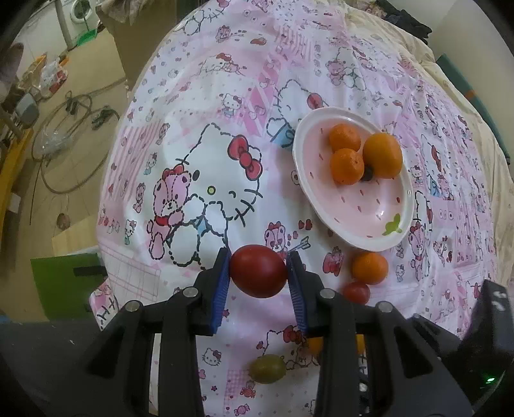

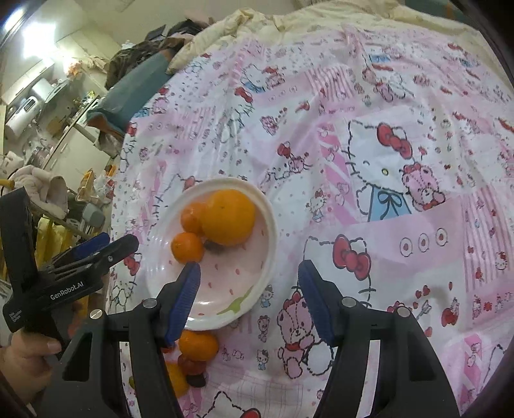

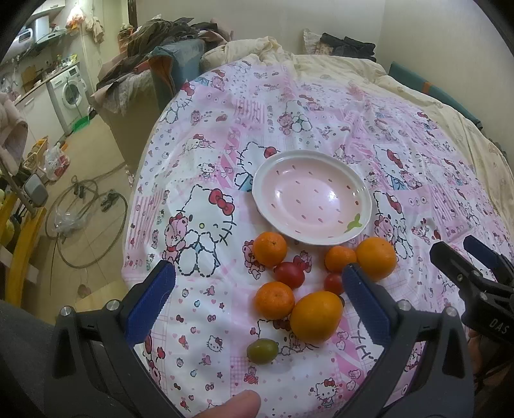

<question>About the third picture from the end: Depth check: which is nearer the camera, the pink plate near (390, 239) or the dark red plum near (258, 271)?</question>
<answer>The dark red plum</answer>
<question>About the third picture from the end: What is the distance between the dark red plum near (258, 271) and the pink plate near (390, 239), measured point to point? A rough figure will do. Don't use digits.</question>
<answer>Eighteen centimetres</answer>
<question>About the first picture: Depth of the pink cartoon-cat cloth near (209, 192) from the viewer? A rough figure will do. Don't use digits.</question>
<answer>Seventeen centimetres</answer>
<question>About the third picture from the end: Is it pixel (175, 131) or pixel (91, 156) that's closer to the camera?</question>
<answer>Pixel (175, 131)</answer>
